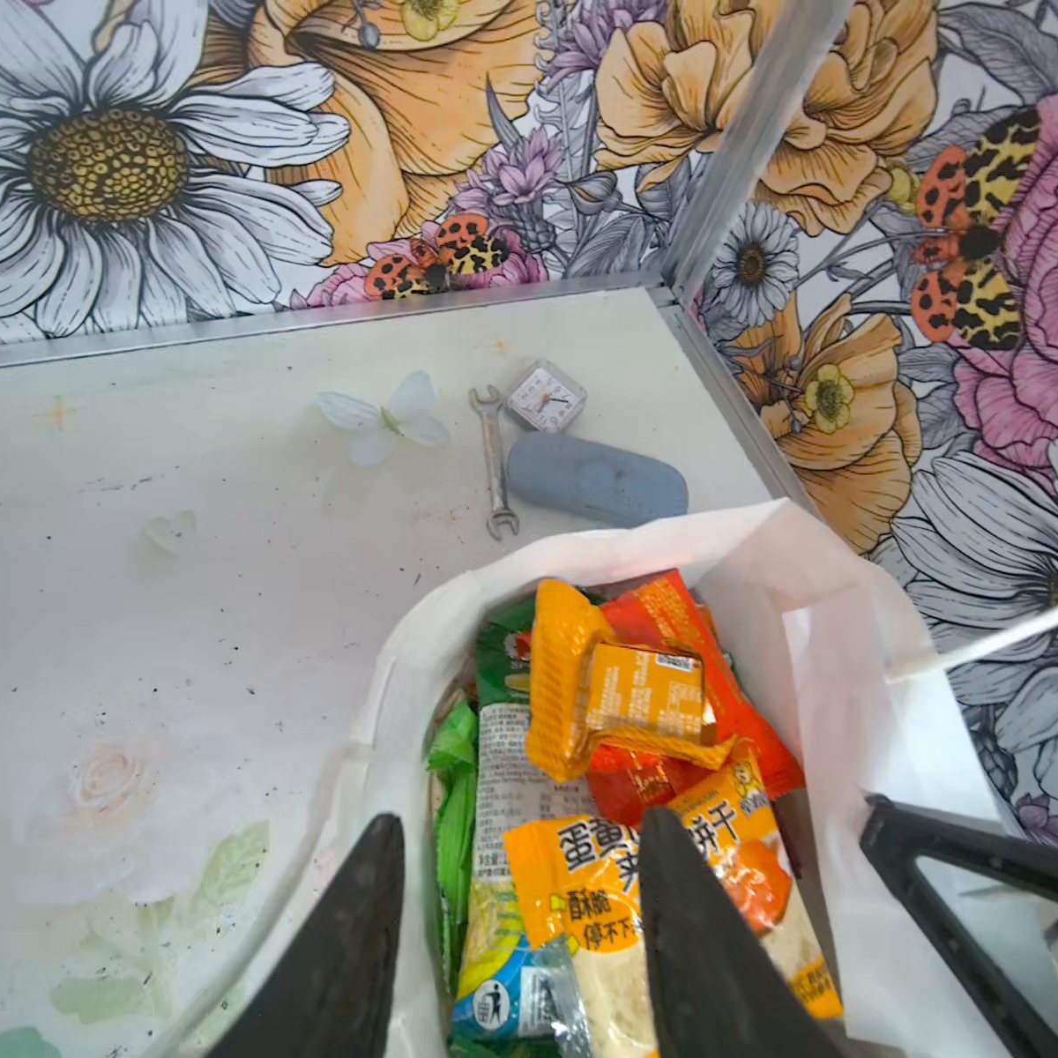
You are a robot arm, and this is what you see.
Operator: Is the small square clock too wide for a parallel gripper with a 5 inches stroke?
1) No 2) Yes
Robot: 1)
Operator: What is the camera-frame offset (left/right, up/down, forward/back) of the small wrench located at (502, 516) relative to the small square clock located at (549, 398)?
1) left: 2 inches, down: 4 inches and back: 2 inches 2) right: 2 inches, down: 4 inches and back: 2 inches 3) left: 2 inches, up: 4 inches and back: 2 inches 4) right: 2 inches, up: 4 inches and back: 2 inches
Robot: 1)
